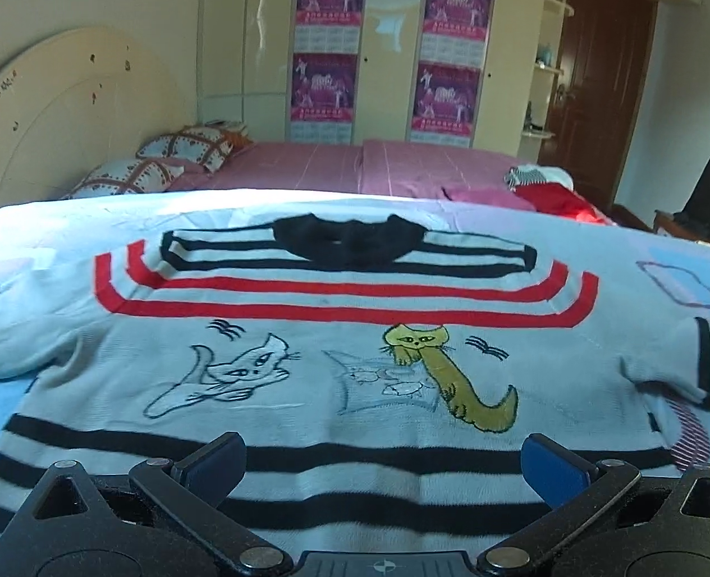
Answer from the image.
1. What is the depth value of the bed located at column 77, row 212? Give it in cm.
approximately 50.7 centimeters
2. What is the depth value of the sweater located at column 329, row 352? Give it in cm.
approximately 28.5 centimeters
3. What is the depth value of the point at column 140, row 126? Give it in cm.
approximately 164.5 centimeters
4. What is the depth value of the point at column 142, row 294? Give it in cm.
approximately 33.0 centimeters
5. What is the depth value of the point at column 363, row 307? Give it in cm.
approximately 33.5 centimeters
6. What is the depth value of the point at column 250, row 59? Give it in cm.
approximately 227.7 centimeters
